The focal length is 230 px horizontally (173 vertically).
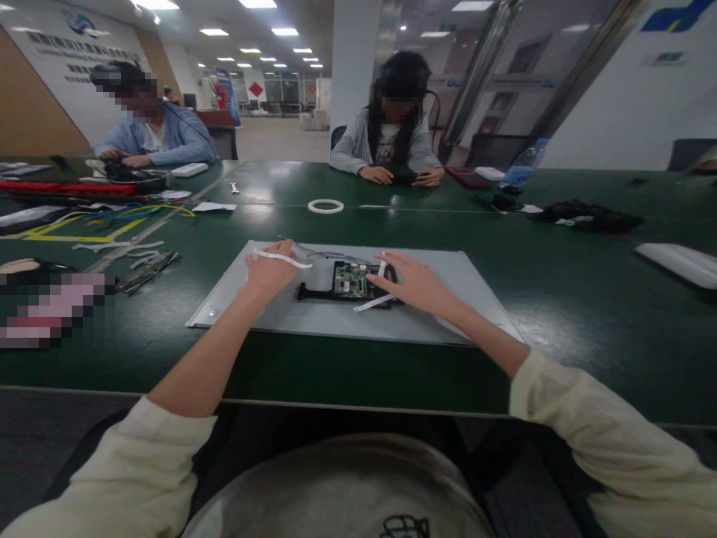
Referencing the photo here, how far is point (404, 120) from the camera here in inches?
41.05

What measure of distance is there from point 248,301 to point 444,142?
3.64 metres

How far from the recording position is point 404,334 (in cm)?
32.8

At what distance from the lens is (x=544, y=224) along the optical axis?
0.74 m

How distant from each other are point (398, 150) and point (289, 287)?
1187 millimetres

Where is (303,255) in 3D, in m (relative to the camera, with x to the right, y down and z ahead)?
(-0.110, -0.036, 0.444)

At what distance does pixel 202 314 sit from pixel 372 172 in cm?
85.3

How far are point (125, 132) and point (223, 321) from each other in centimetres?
166.6

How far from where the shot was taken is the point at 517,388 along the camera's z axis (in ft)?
0.89

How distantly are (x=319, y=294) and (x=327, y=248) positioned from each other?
162 mm

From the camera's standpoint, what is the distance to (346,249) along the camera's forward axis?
0.48 meters

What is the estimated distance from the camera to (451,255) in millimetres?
512

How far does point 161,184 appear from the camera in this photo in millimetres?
685

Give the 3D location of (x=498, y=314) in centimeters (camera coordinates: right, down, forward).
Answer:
(20.5, 8.9, 39.0)

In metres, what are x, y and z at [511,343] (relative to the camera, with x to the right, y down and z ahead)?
(0.167, 0.110, 0.294)

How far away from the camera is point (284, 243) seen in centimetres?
37.2

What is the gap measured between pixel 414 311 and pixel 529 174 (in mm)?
958

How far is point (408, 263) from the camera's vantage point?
0.36 meters
